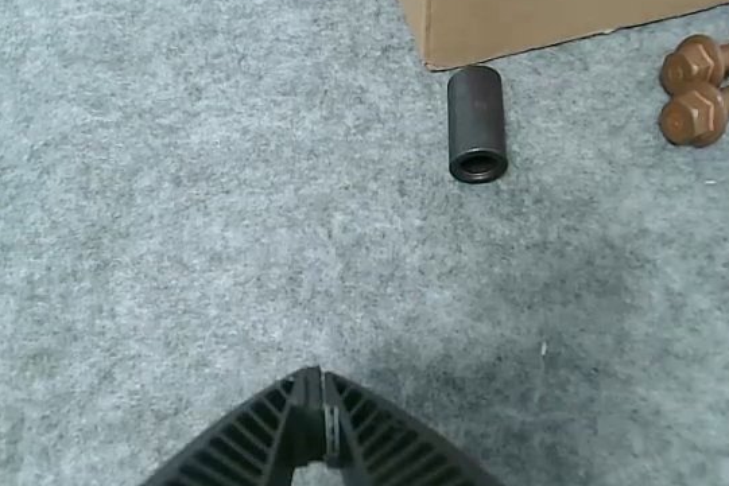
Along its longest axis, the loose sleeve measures 1.5 inches.
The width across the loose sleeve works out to 0.7 inches.
